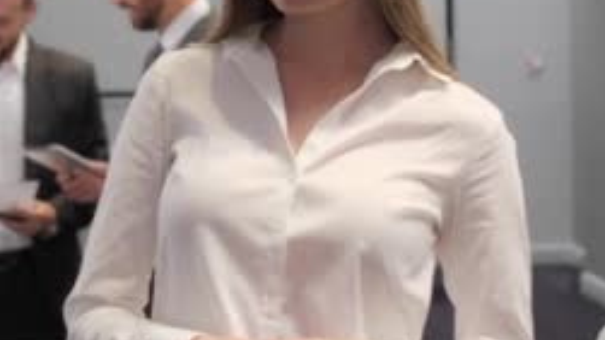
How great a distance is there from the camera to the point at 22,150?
353 centimetres

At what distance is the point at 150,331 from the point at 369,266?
0.21 m

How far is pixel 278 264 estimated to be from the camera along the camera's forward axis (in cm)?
139

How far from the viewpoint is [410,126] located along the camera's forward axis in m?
1.41

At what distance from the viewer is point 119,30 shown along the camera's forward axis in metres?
9.22

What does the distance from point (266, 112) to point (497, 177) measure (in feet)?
0.71

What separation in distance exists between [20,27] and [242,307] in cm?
219

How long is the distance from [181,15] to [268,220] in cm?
223

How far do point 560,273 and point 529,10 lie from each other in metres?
1.64

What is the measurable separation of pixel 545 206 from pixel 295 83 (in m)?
8.69

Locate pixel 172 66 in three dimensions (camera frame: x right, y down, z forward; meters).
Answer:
(-0.12, -0.10, 1.48)

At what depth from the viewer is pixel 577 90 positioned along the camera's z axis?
353 inches

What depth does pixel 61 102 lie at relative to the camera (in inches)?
139

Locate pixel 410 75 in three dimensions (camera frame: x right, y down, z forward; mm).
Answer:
(99, -86, 1445)

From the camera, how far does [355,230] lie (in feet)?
4.51

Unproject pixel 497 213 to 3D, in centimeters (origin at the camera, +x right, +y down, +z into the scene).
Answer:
(17, 4, 142)

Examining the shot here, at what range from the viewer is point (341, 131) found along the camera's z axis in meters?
1.42

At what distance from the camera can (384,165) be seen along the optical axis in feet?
4.58
